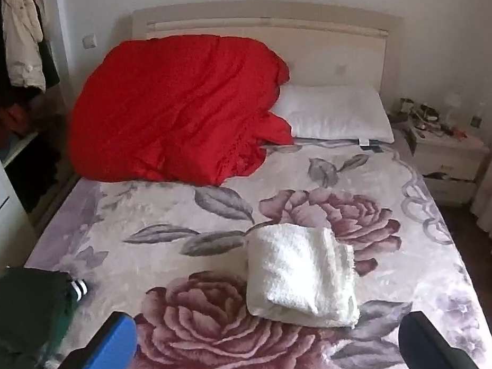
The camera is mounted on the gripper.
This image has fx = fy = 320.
Should the robot plan a narrower path for the fluffy white garment located at 303,276 than for the red cloth located at 173,106? Yes
If a report wrongly lists one of the fluffy white garment located at 303,276 or the red cloth located at 173,106 as the larger, which one does it list? The fluffy white garment
